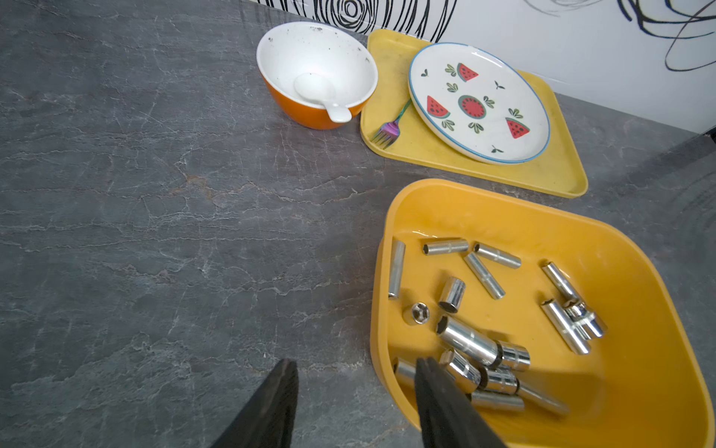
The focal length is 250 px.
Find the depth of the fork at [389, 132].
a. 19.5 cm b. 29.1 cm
b. 29.1 cm

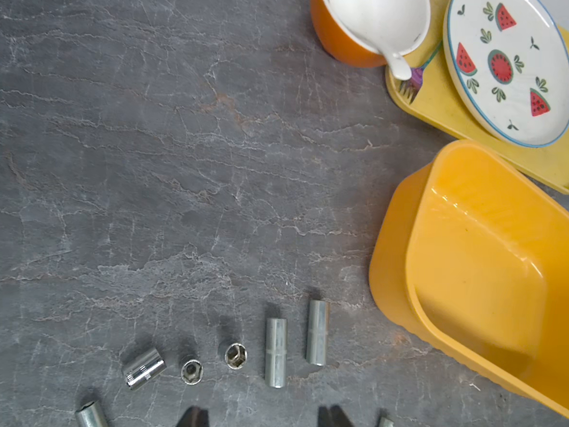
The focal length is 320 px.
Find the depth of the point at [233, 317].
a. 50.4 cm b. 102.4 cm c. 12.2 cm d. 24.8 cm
d. 24.8 cm

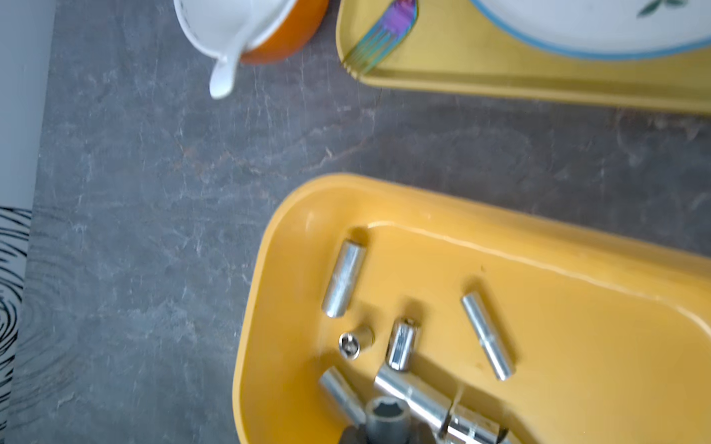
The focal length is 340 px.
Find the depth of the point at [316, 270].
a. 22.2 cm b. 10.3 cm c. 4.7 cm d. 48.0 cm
a. 22.2 cm

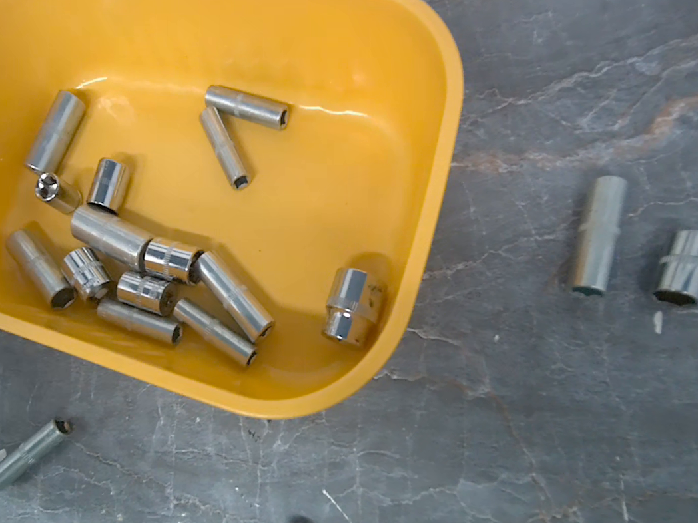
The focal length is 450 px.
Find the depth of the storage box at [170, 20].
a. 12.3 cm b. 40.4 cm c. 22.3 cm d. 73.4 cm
c. 22.3 cm

